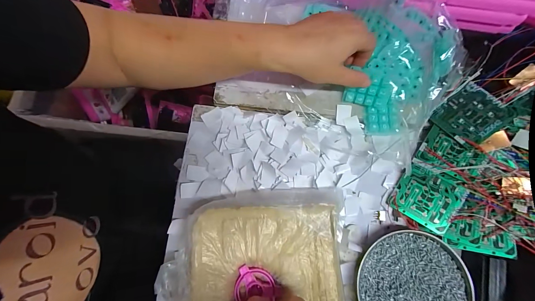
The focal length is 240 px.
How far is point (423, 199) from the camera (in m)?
0.308
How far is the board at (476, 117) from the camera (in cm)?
31.2
